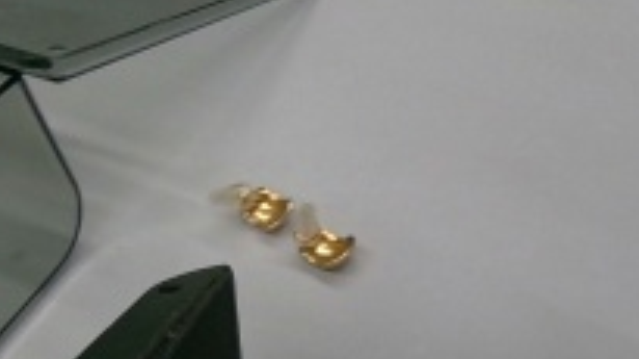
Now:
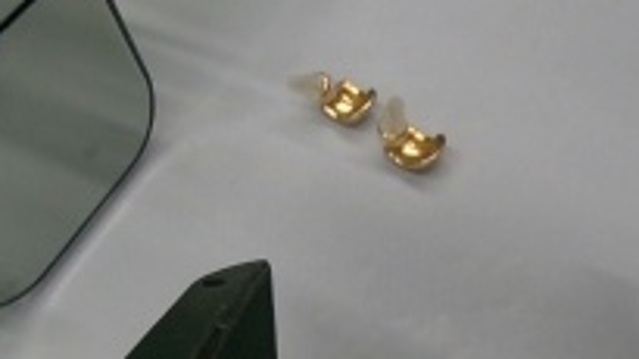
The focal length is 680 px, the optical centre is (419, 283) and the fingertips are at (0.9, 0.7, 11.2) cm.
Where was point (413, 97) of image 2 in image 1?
[325, 202]
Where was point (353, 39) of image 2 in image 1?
[273, 151]
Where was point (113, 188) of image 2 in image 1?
[39, 290]
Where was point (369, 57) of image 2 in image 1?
[287, 167]
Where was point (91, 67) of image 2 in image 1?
[22, 177]
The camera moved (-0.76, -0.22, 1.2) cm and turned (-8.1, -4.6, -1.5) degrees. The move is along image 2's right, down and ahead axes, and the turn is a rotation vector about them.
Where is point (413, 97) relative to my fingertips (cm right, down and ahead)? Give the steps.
In image 1: (325, 202)
Lens distortion: small
Without the rotation = (325, 202) rotated by (8.1, 4.6, 1.5) degrees = (382, 101)
Shift in x = 382 - 413 = -31 px
Pixels from centre = 382 - 419 = -37 px
Depth = (focal length * move right - pixels from centre * move ahead) / shift = (680 * (-0.76) - (-37) * 1.2) / (-31) = (-516.8 - (-44.4)) / (-31) = -472.4 / (-31) = 15.2 cm
Right of the camera = (x - centre x) * depth / focal length = (413 - 419) * 15.2 / 680 = -0.1 cm
Down from the camera = (y - centre y) * depth / focal length = (97 - 283) * 15.2 / 680 = -4.2 cm
Offset = (right, down, depth) - fingertips = (-0.1, -4.2, 15.2) - (0.9, 0.7, 11.2) = (-1.0, -4.9, 4.0) cm
If I closed now, would that point be between the fingertips? no
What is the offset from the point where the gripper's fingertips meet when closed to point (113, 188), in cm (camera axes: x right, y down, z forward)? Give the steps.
In image 1: (39, 290)
Lens distortion: small
Without the rotation = (39, 290) rotated by (8.1, 4.6, 1.5) degrees = (106, 186)
Shift in x = 106 - 113 = -7 px, too small to triangulate
Depth: about 14.7 cm
Right of the camera = (x - centre x) * depth / focal length = (113 - 419) * 14.7 / 680 = -6.6 cm
Down from the camera = (y - centre y) * depth / focal length = (188 - 283) * 14.7 / 680 = -2.1 cm
Offset = (right, down, depth) - fingertips = (-6.6, -2.1, 14.7) - (0.9, 0.7, 11.2) = (-7.5, -2.8, 3.5) cm
If I closed now, would that point be between the fingertips? no
